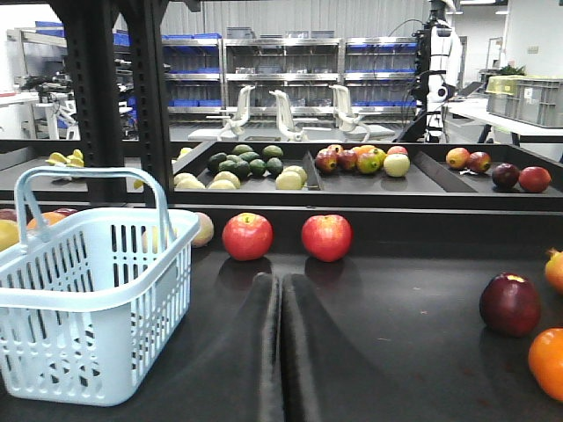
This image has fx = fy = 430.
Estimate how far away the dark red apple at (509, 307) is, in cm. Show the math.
True size ≈ 8.4 cm
Opposite edges: (503, 334), (518, 275)
Size in the image = √((518 - 503)² + (334 - 275)²) = 61 px
Depth = focal length × true size / size in the image = 430 × 8.4 / 61 = 59.2 cm
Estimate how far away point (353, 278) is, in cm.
79.4
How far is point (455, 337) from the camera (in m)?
0.62
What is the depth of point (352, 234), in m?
0.96
